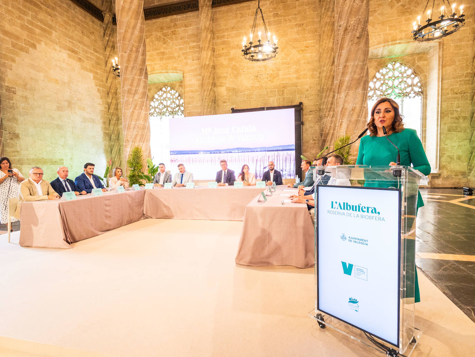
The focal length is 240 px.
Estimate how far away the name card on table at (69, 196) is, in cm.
364.6
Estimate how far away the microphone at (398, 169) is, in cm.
120.5
